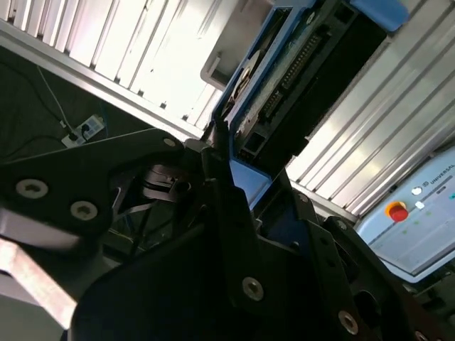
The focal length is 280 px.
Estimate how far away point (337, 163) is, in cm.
50.9
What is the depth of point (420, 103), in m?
0.452
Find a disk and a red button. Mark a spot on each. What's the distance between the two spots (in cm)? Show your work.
Disk: pixel (285, 78), depth ~ 10.7 cm
Red button: pixel (397, 211), depth ~ 49.9 cm
Offset across the image ~ 30.3 cm
Depth offset = 49.9 - 10.7 = 39.2 cm
Straight-line distance = sqrt(offset across the image**2 + depth offset**2) = sqrt(30.3**2 + 39.2**2) = 49.5 cm
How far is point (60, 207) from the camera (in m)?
0.064
